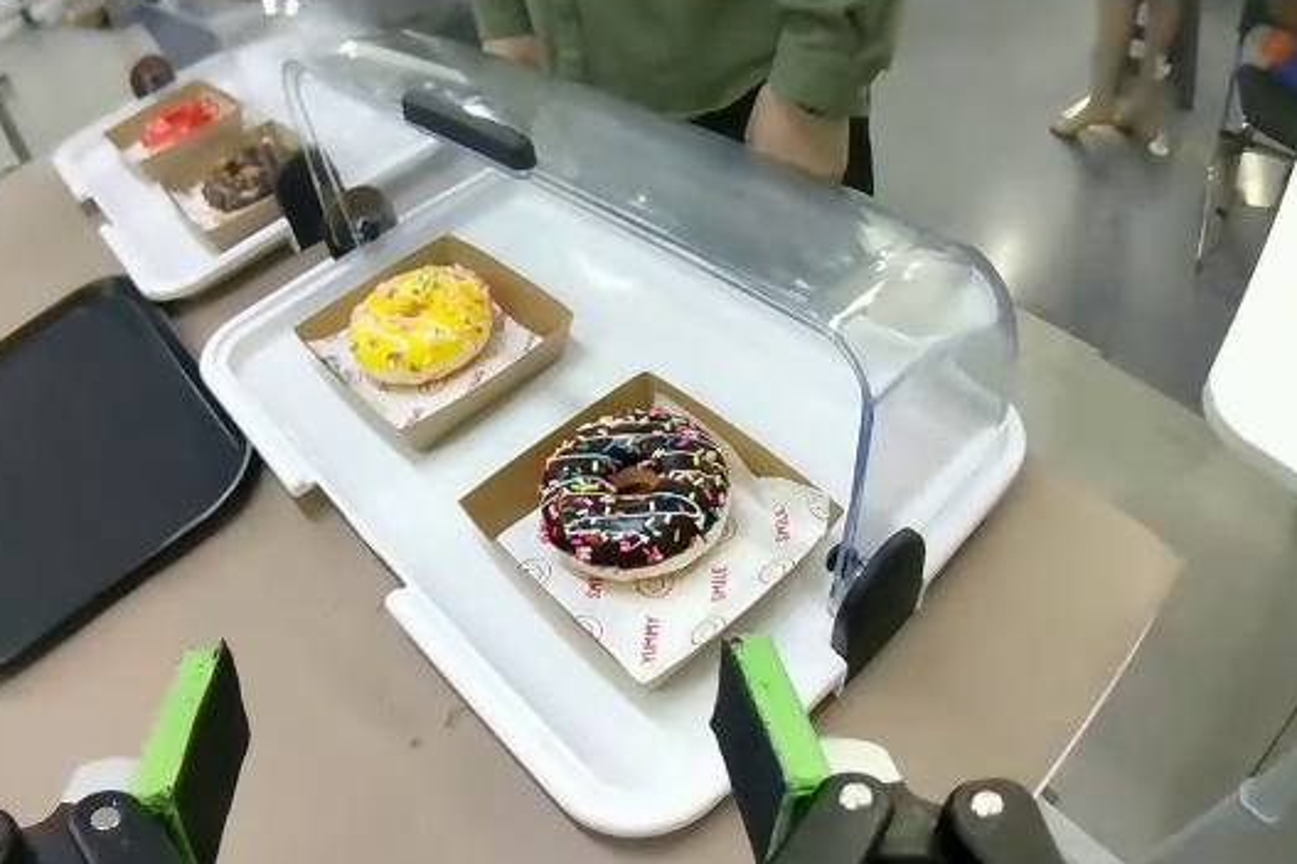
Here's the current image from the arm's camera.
Give the depth of the yellow donut relative to the camera. Round it. Spell it out. Fifty-one centimetres
Width of the yellow donut please. Round it. Spell it out. Nine centimetres
